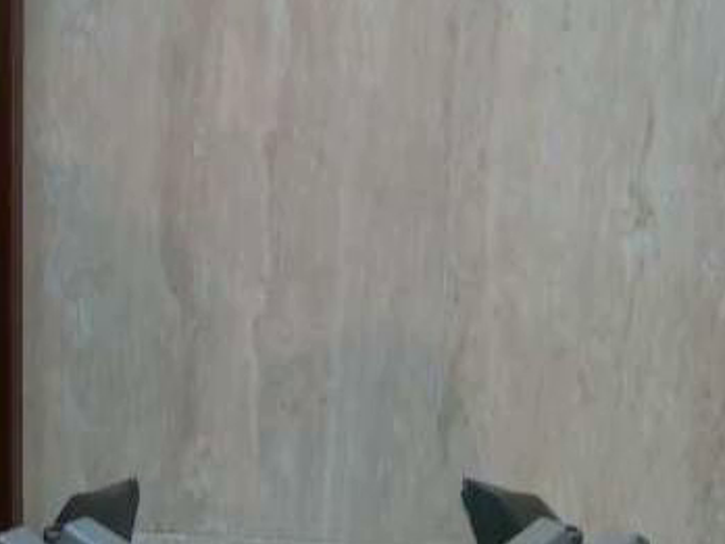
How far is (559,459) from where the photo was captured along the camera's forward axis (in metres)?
0.423

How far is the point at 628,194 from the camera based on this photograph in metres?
0.413

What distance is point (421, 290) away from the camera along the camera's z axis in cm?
39.8

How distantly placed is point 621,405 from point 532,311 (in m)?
0.071

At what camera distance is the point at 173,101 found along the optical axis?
1.190 feet

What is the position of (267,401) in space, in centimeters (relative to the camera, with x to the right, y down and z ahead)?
(-5.5, 5.6, 38.9)

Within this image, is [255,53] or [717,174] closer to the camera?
[255,53]

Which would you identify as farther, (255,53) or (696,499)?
(696,499)

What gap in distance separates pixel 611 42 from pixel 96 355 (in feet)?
1.048

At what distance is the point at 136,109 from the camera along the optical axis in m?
0.360

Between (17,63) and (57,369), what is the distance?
0.422 feet

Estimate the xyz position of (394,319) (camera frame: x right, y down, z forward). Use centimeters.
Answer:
(1.8, 2.0, 39.7)

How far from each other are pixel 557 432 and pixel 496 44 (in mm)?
174

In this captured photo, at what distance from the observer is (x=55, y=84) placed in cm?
35.1

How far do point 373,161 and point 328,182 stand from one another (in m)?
0.027

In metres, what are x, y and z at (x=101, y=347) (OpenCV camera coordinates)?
(-0.148, 0.032, 0.369)

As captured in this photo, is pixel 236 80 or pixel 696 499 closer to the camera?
pixel 236 80

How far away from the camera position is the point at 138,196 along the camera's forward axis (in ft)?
1.196

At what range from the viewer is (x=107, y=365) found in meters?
0.371

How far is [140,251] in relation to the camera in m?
0.368

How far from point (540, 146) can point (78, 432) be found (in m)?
0.292
